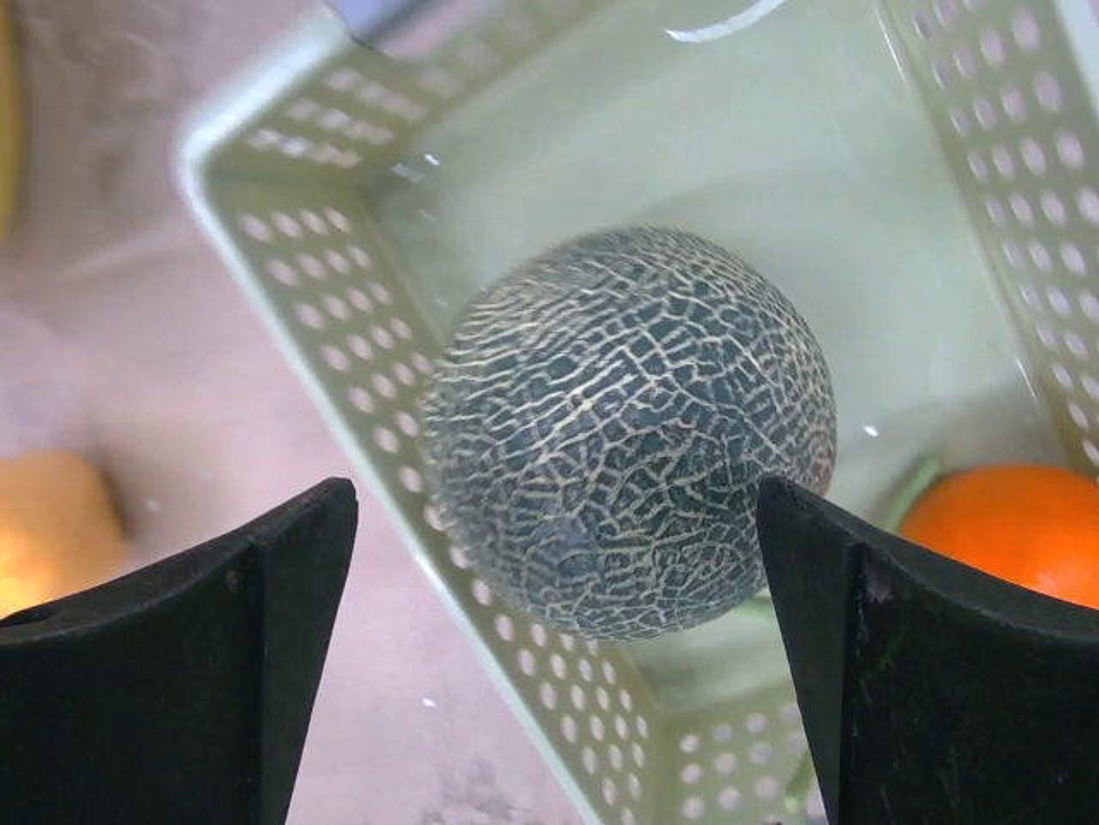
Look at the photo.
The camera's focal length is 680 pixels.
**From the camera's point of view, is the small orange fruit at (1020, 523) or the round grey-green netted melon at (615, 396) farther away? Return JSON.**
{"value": "small orange fruit"}

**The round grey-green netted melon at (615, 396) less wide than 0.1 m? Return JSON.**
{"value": true}

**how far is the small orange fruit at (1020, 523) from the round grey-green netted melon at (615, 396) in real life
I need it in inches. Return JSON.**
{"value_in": 6}

